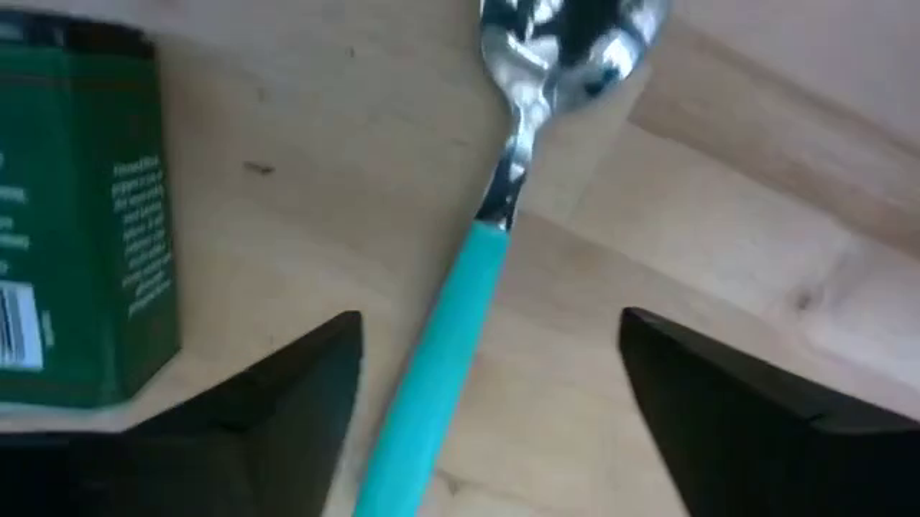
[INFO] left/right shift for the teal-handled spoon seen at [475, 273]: 0.6 centimeters to the left
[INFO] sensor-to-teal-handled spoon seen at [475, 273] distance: 11.4 centimeters
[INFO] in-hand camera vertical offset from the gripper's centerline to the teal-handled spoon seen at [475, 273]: 1.2 centimeters up
